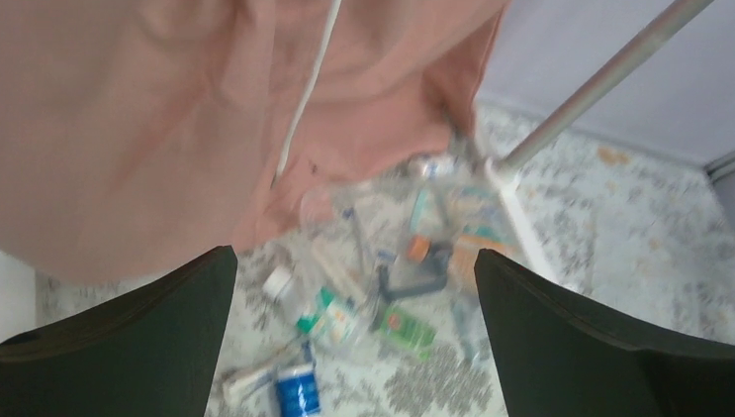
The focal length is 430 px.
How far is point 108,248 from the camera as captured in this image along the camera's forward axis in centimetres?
26.2

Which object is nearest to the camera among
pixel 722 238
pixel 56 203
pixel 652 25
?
pixel 56 203

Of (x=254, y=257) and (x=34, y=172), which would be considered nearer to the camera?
(x=34, y=172)

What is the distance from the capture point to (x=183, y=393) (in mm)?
106

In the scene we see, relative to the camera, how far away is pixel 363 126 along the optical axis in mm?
488

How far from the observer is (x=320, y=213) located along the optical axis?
0.428 m

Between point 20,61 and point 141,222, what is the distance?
14.9cm

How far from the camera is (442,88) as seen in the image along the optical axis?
1.808 feet

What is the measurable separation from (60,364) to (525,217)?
553 mm

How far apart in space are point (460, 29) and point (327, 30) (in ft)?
0.747

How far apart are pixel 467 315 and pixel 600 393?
416 mm

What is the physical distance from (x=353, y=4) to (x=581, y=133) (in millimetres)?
597

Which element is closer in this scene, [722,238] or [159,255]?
[159,255]

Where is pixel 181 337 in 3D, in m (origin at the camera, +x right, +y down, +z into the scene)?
(-0.046, 0.032, 0.105)

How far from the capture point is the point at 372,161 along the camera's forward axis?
18.92 inches

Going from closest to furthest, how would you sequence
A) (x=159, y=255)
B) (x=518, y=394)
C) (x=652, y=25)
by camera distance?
(x=518, y=394)
(x=159, y=255)
(x=652, y=25)

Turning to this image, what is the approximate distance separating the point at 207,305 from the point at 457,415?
0.371 metres

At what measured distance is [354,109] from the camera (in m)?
0.462

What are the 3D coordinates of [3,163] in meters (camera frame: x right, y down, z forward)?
(-0.132, -0.016, 0.151)

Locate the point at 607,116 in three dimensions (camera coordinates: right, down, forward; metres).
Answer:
(0.413, -0.158, 0.728)

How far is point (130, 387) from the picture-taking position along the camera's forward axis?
82mm

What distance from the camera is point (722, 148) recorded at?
2.648ft

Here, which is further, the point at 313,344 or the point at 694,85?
the point at 694,85
